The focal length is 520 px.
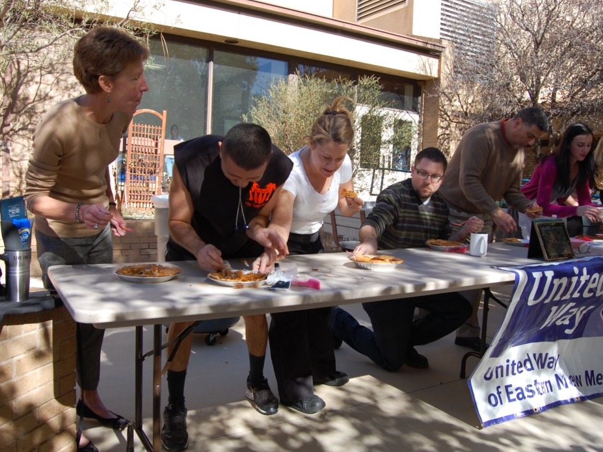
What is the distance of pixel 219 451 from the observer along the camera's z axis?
2.56 meters

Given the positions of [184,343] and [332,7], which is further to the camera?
[332,7]

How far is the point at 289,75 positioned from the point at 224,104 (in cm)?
159

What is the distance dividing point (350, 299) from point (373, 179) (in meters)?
9.58

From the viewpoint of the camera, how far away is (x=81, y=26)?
8206 mm

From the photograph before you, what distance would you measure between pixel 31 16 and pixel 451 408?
7918 millimetres

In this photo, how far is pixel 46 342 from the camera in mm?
2186

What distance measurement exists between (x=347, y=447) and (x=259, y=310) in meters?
1.07

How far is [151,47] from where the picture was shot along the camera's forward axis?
9495 mm

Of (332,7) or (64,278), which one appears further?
(332,7)

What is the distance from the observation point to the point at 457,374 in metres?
3.61

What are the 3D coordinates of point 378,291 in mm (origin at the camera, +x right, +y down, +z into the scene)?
(338, 286, 2266)

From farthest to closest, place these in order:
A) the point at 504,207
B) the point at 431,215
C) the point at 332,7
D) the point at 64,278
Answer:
the point at 332,7, the point at 504,207, the point at 431,215, the point at 64,278

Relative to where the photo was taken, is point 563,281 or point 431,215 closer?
point 563,281

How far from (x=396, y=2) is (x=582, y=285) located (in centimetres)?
1219

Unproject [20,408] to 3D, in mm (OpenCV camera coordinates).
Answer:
(-1102, 717, 2089)

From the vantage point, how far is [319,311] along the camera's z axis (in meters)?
3.22

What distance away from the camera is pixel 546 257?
314 centimetres

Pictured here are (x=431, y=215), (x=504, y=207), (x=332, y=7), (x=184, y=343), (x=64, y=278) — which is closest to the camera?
(x=64, y=278)

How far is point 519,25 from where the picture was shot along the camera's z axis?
11.9m

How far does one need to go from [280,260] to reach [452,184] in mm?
2041

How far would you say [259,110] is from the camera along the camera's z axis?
10.1m

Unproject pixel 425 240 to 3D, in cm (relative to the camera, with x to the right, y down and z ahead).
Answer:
(87, 11, 364)
